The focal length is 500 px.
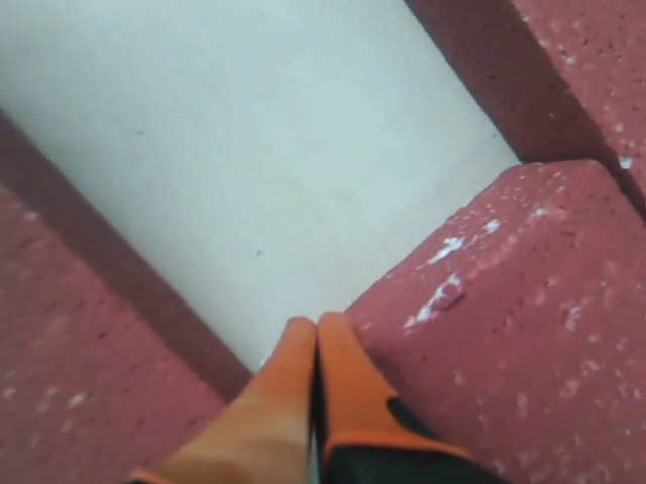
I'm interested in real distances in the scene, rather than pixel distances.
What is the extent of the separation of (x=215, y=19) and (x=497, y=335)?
14.1 centimetres

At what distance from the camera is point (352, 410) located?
3.05 inches

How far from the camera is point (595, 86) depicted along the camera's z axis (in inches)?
5.84

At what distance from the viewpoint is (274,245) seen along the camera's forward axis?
18.6cm

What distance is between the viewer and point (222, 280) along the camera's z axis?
18.4cm

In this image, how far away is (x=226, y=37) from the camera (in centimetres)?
17.6

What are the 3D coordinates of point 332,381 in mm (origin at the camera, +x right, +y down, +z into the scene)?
(2, 28, 87)

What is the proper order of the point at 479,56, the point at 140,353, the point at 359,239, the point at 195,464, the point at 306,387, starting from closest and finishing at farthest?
1. the point at 195,464
2. the point at 306,387
3. the point at 140,353
4. the point at 479,56
5. the point at 359,239

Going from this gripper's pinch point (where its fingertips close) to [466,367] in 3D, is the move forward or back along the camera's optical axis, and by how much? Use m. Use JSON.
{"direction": "forward", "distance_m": 0.031}

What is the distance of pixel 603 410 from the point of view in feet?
0.52

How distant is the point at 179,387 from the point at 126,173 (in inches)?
3.08

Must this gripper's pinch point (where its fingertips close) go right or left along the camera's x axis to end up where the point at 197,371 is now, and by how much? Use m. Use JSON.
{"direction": "left", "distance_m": 0.034}

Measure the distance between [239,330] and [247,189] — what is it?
5.3cm

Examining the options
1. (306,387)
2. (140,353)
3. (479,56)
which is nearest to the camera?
(306,387)

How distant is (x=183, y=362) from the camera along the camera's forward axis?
0.453 feet

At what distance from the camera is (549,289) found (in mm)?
153

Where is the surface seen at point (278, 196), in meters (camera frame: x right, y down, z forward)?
(-0.016, -0.009, 0.184)

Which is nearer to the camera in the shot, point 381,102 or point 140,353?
point 140,353

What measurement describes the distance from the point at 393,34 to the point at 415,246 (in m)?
0.08

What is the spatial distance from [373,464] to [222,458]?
0.062 feet

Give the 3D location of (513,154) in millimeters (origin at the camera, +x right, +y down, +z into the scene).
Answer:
(75, -26, 197)

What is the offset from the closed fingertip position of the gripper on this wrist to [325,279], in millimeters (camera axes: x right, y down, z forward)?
(2, -9, 70)

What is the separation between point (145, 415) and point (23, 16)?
134 mm

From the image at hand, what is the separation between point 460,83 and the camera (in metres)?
0.19

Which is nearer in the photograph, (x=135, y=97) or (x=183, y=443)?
(x=183, y=443)

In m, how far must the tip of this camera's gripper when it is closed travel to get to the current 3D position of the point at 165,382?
0.05

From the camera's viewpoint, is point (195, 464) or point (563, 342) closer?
point (195, 464)
